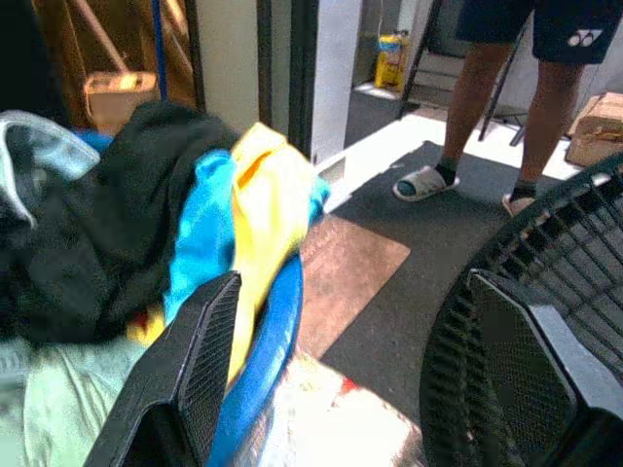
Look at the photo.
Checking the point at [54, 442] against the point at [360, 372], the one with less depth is the point at [54, 442].
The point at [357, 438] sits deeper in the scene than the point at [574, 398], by 348mm.
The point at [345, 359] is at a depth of 768mm.
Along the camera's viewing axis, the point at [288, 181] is 197mm out.
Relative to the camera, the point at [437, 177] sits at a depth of 1279mm.
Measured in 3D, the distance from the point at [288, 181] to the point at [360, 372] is 634mm.
